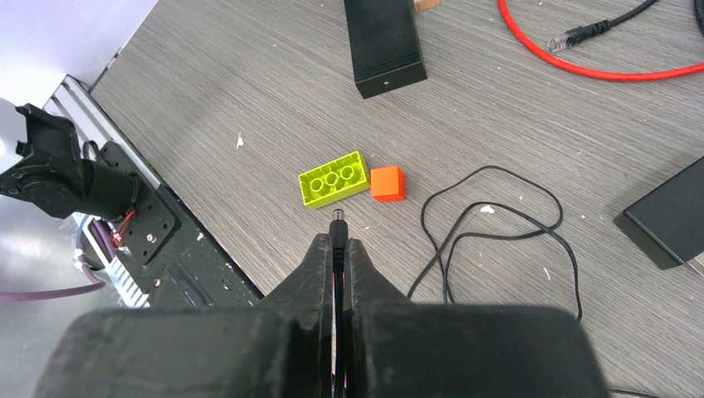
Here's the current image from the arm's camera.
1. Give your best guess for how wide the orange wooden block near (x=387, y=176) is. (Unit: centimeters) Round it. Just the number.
3
